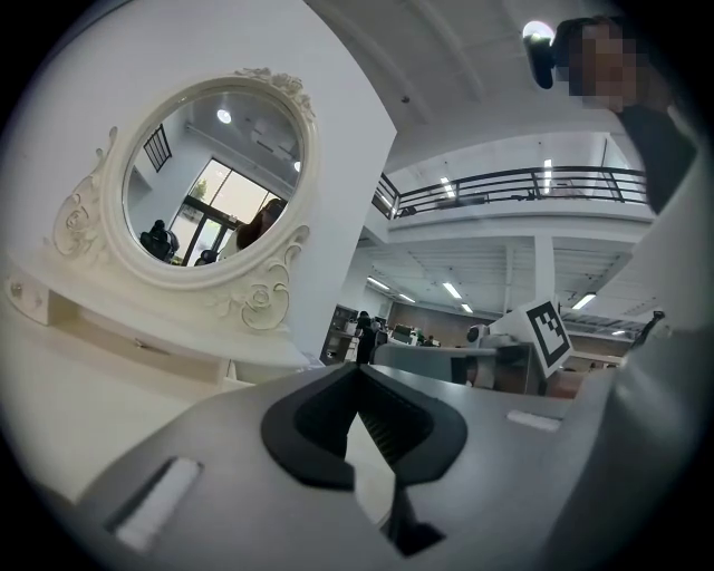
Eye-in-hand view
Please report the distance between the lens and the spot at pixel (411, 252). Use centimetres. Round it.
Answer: Looks like 357 cm.
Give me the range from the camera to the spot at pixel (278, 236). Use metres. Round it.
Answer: Estimated at 0.40 m.
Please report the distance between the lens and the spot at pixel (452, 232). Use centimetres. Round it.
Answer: About 242 cm.
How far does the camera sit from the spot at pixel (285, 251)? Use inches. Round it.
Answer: I'd say 17 in.
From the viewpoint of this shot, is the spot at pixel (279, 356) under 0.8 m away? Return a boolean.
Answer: true
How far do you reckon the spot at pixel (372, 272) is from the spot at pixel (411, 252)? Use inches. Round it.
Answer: 55 in
